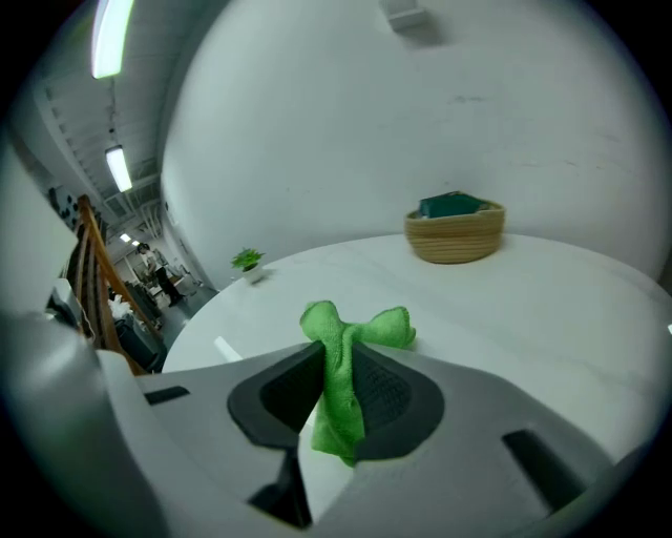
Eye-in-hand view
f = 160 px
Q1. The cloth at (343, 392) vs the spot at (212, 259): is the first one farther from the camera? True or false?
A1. false

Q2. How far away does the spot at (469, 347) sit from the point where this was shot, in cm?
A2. 13.1 cm

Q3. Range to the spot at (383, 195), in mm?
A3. 406 mm

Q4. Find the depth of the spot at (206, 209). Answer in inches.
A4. 40.2 in

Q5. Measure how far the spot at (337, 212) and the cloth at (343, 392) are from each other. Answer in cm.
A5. 48.6 cm

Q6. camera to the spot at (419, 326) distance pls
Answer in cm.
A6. 17.9 cm

